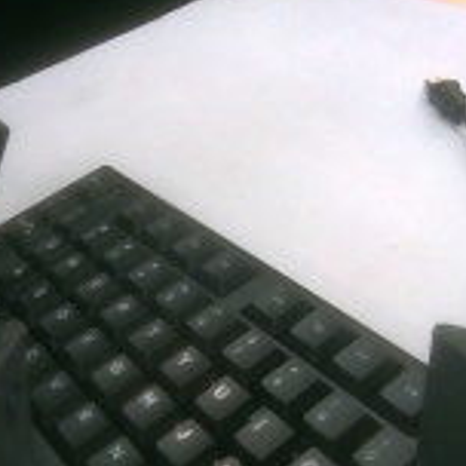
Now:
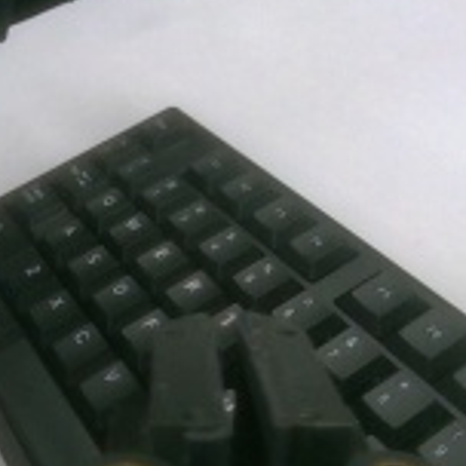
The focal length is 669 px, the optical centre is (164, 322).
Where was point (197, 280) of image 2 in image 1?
[127, 302]
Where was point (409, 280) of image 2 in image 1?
[299, 289]
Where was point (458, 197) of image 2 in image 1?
[347, 225]
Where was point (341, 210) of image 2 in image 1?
[251, 241]
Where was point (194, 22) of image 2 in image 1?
[125, 95]
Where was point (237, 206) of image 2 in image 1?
[159, 242]
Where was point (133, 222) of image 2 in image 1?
[72, 260]
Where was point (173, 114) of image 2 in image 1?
[105, 172]
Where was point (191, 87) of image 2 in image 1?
[121, 148]
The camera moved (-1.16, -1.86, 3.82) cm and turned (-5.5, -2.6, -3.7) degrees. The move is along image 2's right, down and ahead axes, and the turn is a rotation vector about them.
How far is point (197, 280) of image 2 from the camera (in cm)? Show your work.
Same point in image 1: (127, 302)
Lens distortion: small
Corrected for the turn = (127, 302) rotated by (5.5, 2.6, 3.7) degrees = (161, 236)
Shift in y = 236 - 280 = -44 px
Pixels from centre = 236 - 322 = -86 px
Depth = (focal length × move down - pixels from centre × move ahead) / shift = (669 × (-1.86) - (-86) × 3.82) / (-44) = (-1244.34 - (-328.52)) / (-44) = -915.82 / (-44) = 20.8 cm
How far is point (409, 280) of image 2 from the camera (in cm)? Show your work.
Same point in image 1: (299, 289)
Lens distortion: small
Corrected for the turn = (299, 289) rotated by (5.5, 2.6, 3.7) degrees = (336, 233)
Shift in x = 336 - 409 = -73 px
Pixels from centre = 336 - 164 = 172 px
Depth = (focal length × move right - pixels from centre × move ahead) / shift = (669 × (-1.16) - 172 × 3.82) / (-73) = (-776.04 - 657.04) / (-73) = -1433.08 / (-73) = 19.6 cm
